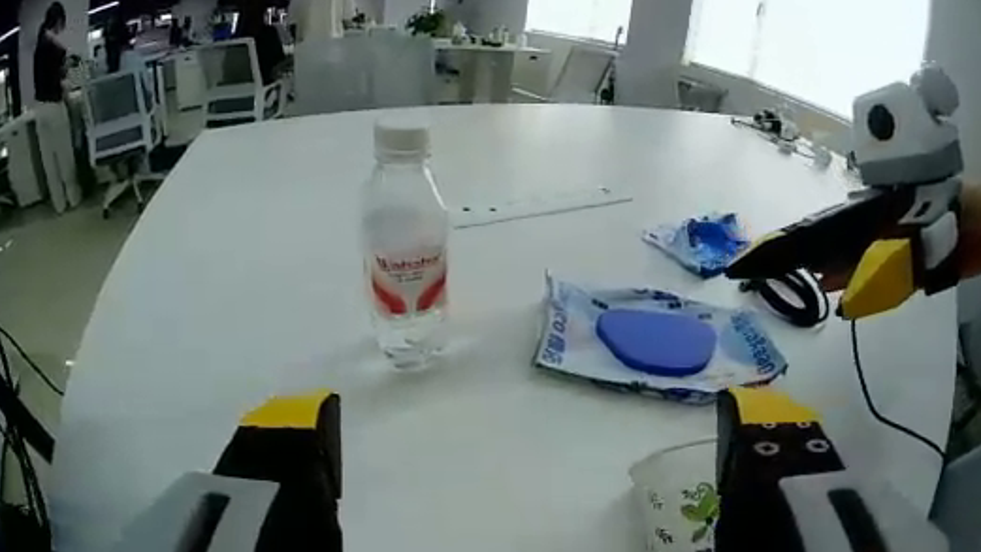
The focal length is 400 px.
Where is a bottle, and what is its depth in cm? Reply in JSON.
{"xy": [407, 227], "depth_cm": 20.9}
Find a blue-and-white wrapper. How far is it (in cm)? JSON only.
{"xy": [746, 358], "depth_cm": 28.6}
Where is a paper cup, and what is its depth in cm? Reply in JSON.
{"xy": [682, 513], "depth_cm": 14.0}
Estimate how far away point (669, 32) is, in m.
2.710
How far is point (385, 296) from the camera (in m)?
0.222
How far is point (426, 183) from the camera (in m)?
0.215
